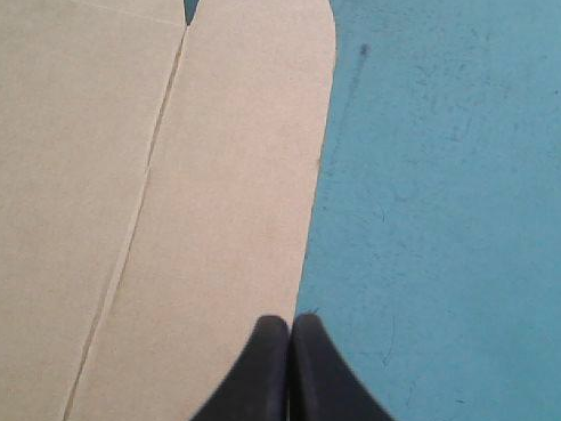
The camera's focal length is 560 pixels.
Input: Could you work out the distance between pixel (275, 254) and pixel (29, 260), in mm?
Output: Around 131 mm
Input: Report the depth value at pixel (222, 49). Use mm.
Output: Around 370 mm
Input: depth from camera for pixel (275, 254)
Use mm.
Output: Around 316 mm
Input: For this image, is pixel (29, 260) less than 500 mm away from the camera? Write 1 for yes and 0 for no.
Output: 1
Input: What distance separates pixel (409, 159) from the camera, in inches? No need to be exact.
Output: Around 14 in
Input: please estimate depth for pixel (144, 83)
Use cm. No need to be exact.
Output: Around 35 cm
